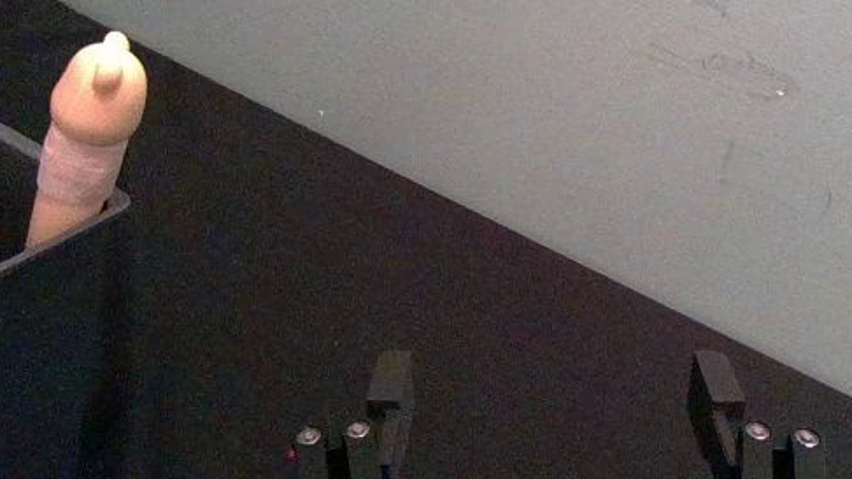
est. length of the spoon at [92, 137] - 4 cm
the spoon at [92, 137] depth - 14 cm
